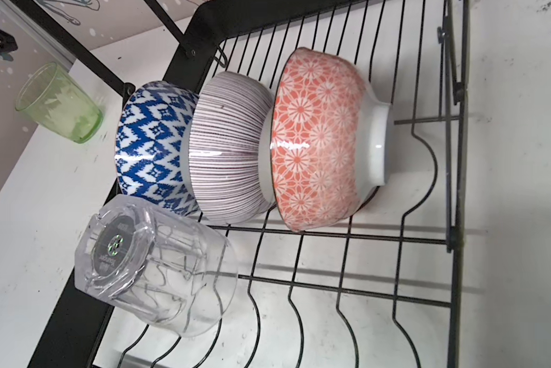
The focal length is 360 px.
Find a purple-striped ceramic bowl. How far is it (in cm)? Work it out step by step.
Location: (233, 102)
Endpoints: (188, 146), (258, 148)
Span in the image = √((258 - 188)² + (148 - 146)²) = 70 px
Actual span ≈ 4.6 cm
Depth = focal length · actual span / span in the image = 360 · 4.6 / 70 = 23.7 cm
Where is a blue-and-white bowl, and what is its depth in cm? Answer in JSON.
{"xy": [157, 115], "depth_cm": 27.1}
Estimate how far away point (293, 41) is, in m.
0.39
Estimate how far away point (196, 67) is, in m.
0.42
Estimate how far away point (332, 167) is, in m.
0.20
